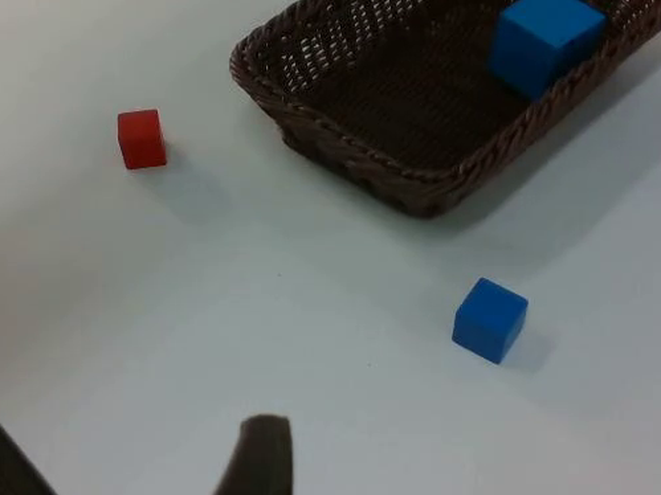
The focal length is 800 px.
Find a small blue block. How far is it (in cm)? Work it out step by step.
Location: (490, 318)
Edges: (473, 353), (505, 288)
Apparent span = √((505 - 473)² + (353 - 288)²) = 72 px
True span ≈ 4.3 cm
Depth = focal length · true span / apparent span = 800 · 4.3 / 72 = 47.8 cm
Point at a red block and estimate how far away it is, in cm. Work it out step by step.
Location: (141, 139)
Edges: (135, 110), (146, 167)
Apparent span = √((146 - 135)² + (167 - 110)²) = 58 px
True span ≈ 4.2 cm
Depth = focal length · true span / apparent span = 800 · 4.2 / 58 = 57.9 cm
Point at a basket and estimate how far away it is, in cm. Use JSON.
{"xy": [356, 152], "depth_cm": 49.2}
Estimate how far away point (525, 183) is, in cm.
55.2
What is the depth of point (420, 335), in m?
0.479
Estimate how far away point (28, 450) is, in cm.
44.9
